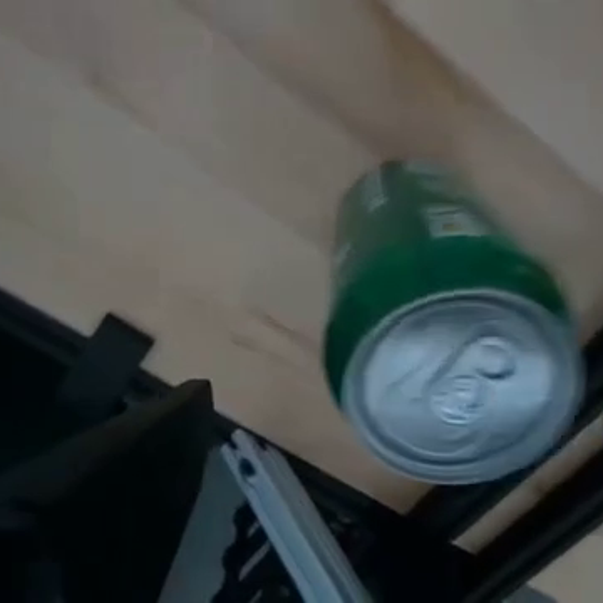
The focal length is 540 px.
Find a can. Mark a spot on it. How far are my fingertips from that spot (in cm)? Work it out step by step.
Where the fingertips would meet: at (403, 396), depth ≈ 10.9 cm
Can: at (453, 352), depth ≈ 12.0 cm
Forward = object depth − fingertip depth = 12.0 − 10.9 = 1.1 cm
Right of the fingertips ≈ 1.2 cm
Down from the fingertips ≈ -0.8 cm
Distance = √(forward² + right² + down²) = √(1.1² + 1.2² + (-0.8)²) = 1.8 cm
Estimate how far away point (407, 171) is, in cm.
20.7
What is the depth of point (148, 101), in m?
0.214
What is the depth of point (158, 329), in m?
0.261
